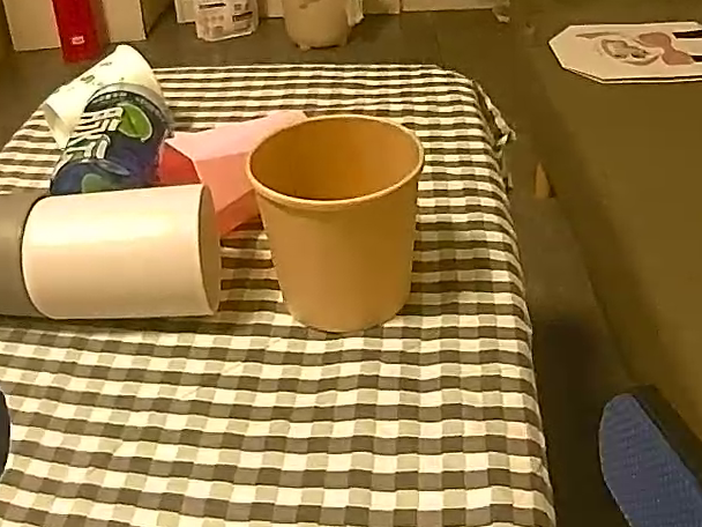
### Suppose a robot labels objects in order along a horizontal pass, and the tan paper cup near (337, 217) gets a later label than the white printed cup near (89, 90). Did it start at the left or right?
Left

### Which word wrongly describes where the tan paper cup near (337, 217) is relative to the grey-and-white cylinder cup near (54, 258), right or left?
Left

### Reading the photo left to right like a line of English text, do you come to the blue-labelled cup near (112, 142) after or before the photo's centre?
Before

### Rebuilding this photo as paper cutout layers, should the white printed cup near (89, 90) be placed behind the grey-and-white cylinder cup near (54, 258)?
Yes

### Would a student be correct in claiming the camera is closer to the white printed cup near (89, 90) than to the tan paper cup near (337, 217)?
No

### If a printer prints this photo starting from its bottom edge, which of the tan paper cup near (337, 217) or the white printed cup near (89, 90) gets printed first?
The tan paper cup

